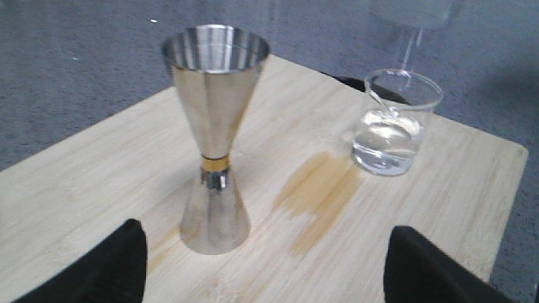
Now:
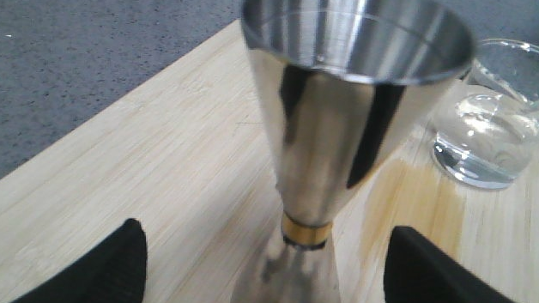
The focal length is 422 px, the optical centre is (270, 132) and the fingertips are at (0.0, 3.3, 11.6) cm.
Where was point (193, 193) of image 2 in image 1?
[174, 160]
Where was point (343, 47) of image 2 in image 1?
[221, 60]
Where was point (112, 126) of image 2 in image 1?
[131, 118]
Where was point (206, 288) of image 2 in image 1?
[167, 211]
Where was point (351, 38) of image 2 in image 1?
[224, 55]
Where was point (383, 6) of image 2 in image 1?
[239, 40]
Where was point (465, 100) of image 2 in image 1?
[369, 113]
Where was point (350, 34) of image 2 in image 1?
[225, 55]
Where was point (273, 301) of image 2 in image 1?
[200, 214]
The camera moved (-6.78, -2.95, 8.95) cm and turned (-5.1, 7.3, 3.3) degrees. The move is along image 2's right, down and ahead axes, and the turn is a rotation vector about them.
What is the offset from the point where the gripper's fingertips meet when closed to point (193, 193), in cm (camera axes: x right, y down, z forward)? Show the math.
In image 1: (174, 160)
Lens distortion: small
Corrected for the turn = (174, 160) rotated by (5.1, -7.3, -3.3) degrees = (117, 130)
Parallax in x = 117 - 193 = -76 px
Pixels from centre = 117 - 270 = -153 px
Depth = (focal length * move right - pixels from centre * move ahead) / parallax = (422 * (-6.78) - (-153) * 8.95) / (-76) = (-2861.16 - (-1369.35)) / (-76) = -1491.81 / (-76) = 19.6 cm
Right of the camera = (x - centre x) * depth / focal length = (193 - 270) * 19.6 / 422 = -3.6 cm
Down from the camera = (y - centre y) * depth / focal length = (193 - 132) * 19.6 / 422 = 2.8 cm
Offset = (right, down, depth) - fingertips = (-3.6, 2.8, 19.6) - (0.0, 3.3, 11.6) = (-3.6, -0.5, 8.0) cm
Is that point where the fingertips would close? no
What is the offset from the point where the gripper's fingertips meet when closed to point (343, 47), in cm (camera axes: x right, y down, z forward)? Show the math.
In image 1: (221, 60)
Lens distortion: small
Corrected for the turn = (221, 60) rotated by (5.1, -7.3, -3.3) degrees = (158, 23)
Parallax in x = 158 - 343 = -185 px
Pixels from centre = 158 - 270 = -112 px
Depth = (focal length * move right - pixels from centre * move ahead) / parallax = (422 * (-6.78) - (-112) * 8.95) / (-185) = (-2861.16 - (-1002.4)) / (-185) = -1858.76 / (-185) = 10.0 cm
Right of the camera = (x - centre x) * depth / focal length = (343 - 270) * 10.0 / 422 = 1.7 cm
Down from the camera = (y - centre y) * depth / focal length = (47 - 132) * 10.0 / 422 = -2.0 cm
Offset = (right, down, depth) - fingertips = (1.7, -2.0, 10.0) - (0.0, 3.3, 11.6) = (1.7, -5.3, -1.6) cm
Is that point where the fingertips would close? no
